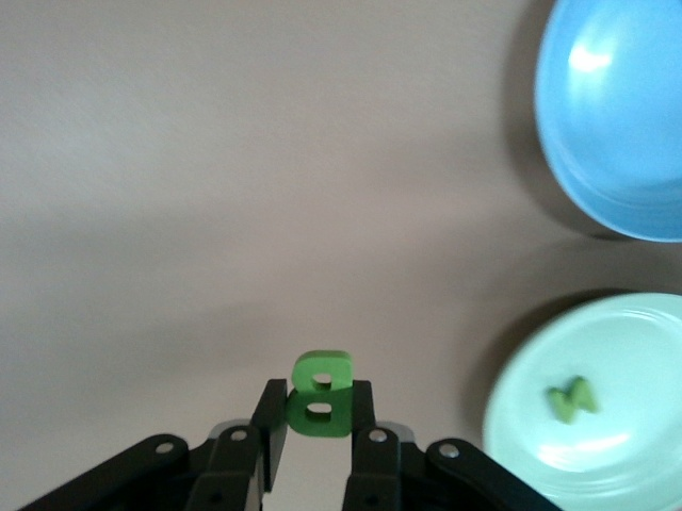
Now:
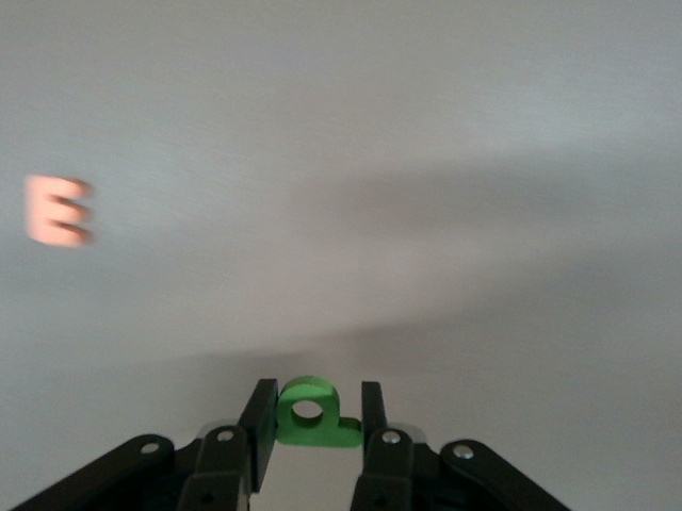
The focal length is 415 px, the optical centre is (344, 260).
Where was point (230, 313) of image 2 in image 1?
[22, 189]
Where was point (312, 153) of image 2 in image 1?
[61, 50]
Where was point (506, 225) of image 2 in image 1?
[231, 105]
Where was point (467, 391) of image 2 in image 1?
[223, 246]
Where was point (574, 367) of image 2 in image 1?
[306, 224]
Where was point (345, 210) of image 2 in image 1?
[98, 98]
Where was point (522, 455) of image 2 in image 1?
[277, 297]
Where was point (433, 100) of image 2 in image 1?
[152, 0]
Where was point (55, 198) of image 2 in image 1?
out of view
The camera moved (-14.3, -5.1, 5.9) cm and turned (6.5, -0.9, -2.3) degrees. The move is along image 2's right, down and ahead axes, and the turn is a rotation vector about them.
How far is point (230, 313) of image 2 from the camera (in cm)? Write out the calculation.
In image 1: (22, 189)
Lens distortion: small
Without the rotation = (22, 189) rotated by (-6.5, 0.9, 2.3) degrees = (39, 225)
Parallax in x = 39 - 230 = -191 px
Pixels from centre = 39 - 344 = -305 px
Depth = (focal length × move right - pixels from centre × move ahead) / parallax = (415 × (-14.3) - (-305) × 5.9) / (-191) = (-5934.5 - (-1799.5)) / (-191) = -4135 / (-191) = 21.6 cm
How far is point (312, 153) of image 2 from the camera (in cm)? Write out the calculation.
In image 1: (61, 50)
Lens distortion: small
Without the rotation = (61, 50) rotated by (-6.5, 0.9, 2.3) degrees = (91, 98)
Parallax in x = 91 - 312 = -221 px
Pixels from centre = 91 - 344 = -253 px
Depth = (focal length × move right - pixels from centre × move ahead) / parallax = (415 × (-14.3) - (-253) × 5.9) / (-221) = (-5934.5 - (-1492.7)) / (-221) = -4441.8 / (-221) = 20.1 cm
